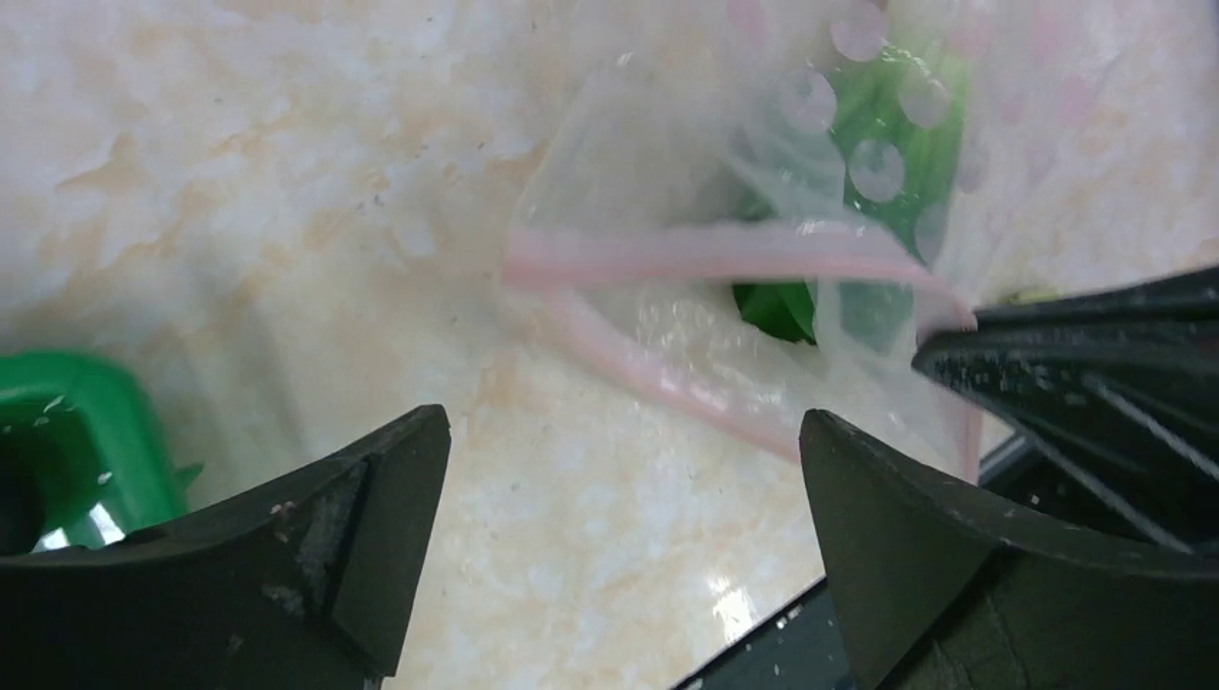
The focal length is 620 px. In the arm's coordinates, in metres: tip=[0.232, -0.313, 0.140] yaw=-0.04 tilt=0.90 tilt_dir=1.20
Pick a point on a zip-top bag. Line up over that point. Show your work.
Zip-top bag: pixel (676, 130)
Where the gripper would land: (508, 381)
Offset right in the picture ~ 0.075 m
Offset up in the picture ~ 0.112 m
Picture right, in the arm's axes = (cos(yaw), sin(yaw)) = (cos(-0.04), sin(-0.04)) = (0.999, -0.040)
Picture up, in the arm's axes = (-sin(yaw), cos(yaw)) = (0.040, 0.999)
Move = offset right * picture right + offset up * picture up = 0.075 * (0.999, -0.040) + 0.112 * (0.040, 0.999) = (0.079, 0.109) m
Target = tip + move = (0.232, -0.313) + (0.079, 0.109) = (0.311, -0.204) m
Distance to move = sqrt(0.079**2 + 0.109**2) = 0.135 m
Lined up already (within 0.02 m)? 0.135 >= 0.02, so no
